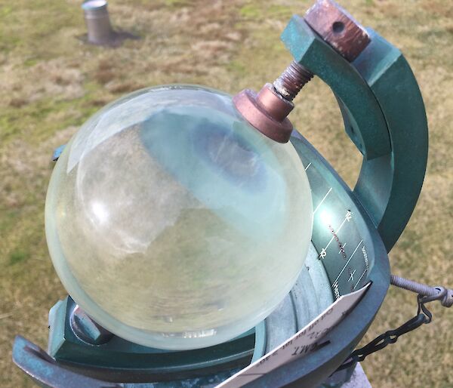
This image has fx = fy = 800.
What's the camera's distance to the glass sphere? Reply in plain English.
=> The glass sphere lies at roughly 29.2 centimeters from the camera.
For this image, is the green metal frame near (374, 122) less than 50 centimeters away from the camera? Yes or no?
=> yes
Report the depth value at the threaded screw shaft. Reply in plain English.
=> The threaded screw shaft lies at roughly 31.1 centimeters from the camera.
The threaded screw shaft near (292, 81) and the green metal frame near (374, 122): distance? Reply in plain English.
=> As the crow flies, the threaded screw shaft near (292, 81) to the green metal frame near (374, 122) is 4.0 centimeters.
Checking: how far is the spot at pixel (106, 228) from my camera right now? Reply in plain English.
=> From where the picture was taken, the spot at pixel (106, 228) is about 29.6 centimeters away.
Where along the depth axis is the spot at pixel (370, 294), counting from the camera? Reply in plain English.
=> Relative to the camera, the spot at pixel (370, 294) sits at a depth of 31.4 centimeters.
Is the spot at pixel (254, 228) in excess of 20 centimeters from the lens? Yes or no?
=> yes
